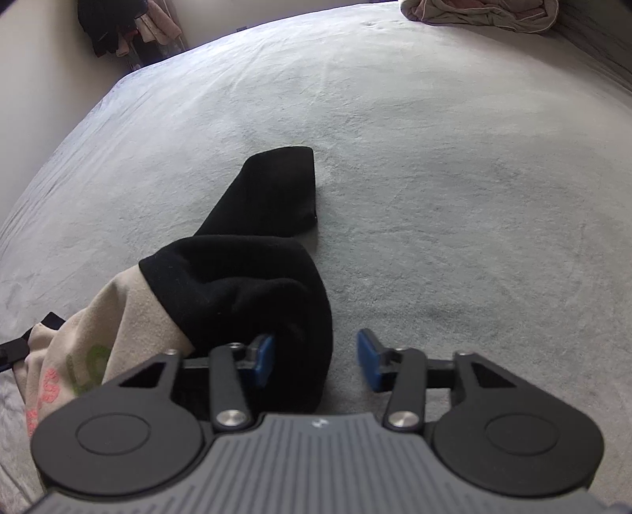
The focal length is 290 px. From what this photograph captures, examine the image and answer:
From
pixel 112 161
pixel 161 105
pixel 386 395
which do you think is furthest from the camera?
pixel 161 105

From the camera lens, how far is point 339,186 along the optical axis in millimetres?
246

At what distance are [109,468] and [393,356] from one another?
0.09 metres

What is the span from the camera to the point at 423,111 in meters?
0.29

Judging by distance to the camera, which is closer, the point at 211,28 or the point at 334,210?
the point at 334,210

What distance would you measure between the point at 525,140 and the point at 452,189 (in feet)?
0.43

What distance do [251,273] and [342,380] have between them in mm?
72

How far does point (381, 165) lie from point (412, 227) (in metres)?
0.08

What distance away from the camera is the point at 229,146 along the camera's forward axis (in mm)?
330

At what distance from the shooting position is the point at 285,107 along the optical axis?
35.7 cm

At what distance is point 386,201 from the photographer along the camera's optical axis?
0.23 meters

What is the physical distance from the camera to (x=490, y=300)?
16.3 centimetres

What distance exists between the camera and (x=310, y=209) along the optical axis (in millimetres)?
226

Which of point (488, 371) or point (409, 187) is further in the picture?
point (409, 187)

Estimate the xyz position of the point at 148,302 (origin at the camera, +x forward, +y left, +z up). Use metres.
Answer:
(0.108, 0.072, -0.017)

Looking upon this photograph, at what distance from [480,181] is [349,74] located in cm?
29.2

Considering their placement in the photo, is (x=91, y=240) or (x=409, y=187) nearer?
(x=409, y=187)

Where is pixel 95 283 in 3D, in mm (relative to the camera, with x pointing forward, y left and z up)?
(255, 247, -24)

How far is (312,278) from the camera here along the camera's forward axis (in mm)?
139

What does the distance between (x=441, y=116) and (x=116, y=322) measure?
0.34m

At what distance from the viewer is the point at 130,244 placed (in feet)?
0.89

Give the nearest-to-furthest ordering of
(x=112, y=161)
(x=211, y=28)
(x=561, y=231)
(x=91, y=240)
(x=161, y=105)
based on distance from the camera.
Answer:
1. (x=561, y=231)
2. (x=91, y=240)
3. (x=112, y=161)
4. (x=161, y=105)
5. (x=211, y=28)

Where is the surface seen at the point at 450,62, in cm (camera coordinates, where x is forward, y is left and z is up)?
(36.7, -21.7, 33.0)
